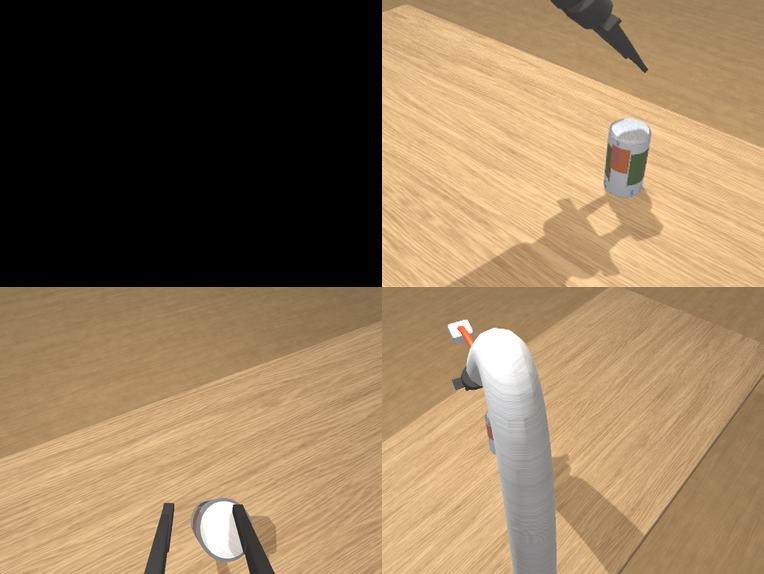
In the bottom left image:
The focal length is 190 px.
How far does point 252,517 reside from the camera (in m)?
0.333

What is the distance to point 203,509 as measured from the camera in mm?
223

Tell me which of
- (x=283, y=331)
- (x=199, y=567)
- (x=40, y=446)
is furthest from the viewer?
(x=283, y=331)

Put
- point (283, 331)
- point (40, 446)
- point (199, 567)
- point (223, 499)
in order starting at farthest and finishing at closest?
point (283, 331)
point (40, 446)
point (199, 567)
point (223, 499)

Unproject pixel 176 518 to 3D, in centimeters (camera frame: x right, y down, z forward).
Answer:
(-2.4, 15.2, 32.5)

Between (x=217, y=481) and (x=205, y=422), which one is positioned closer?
(x=217, y=481)

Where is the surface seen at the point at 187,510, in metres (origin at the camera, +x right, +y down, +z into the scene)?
(-0.007, 0.141, 0.331)

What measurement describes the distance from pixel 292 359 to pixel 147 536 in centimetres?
51.3

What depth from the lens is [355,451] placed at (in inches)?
15.50

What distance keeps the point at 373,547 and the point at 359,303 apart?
2.211m

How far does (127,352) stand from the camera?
1.313 m

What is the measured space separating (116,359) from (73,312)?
580mm

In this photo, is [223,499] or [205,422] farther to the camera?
[205,422]

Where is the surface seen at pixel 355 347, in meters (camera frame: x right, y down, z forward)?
(0.440, -0.221, 0.510)

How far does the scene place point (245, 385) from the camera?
1.447ft

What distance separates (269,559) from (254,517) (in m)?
0.066

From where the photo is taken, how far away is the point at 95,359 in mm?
1270

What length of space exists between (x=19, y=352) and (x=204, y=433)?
61.24 inches

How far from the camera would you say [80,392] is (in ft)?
3.831

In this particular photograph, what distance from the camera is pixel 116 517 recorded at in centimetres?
32.0

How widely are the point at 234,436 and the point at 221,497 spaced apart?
124mm

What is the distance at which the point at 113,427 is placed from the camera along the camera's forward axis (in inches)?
15.02
